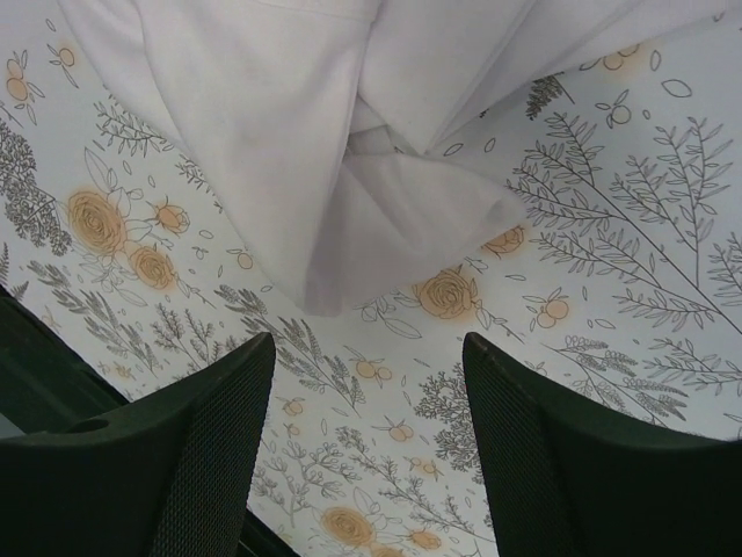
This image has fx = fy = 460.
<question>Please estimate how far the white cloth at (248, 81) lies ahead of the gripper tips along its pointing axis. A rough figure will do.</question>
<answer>Around 9 cm to go.</answer>
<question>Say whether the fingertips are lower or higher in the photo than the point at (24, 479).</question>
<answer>In the photo, the fingertips appear higher than the point at (24, 479).</answer>
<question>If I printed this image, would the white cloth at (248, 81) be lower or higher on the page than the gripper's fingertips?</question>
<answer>In the image, the white cloth at (248, 81) appears higher than the gripper's fingertips.</answer>
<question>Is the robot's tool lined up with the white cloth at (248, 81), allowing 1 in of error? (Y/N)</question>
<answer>N</answer>
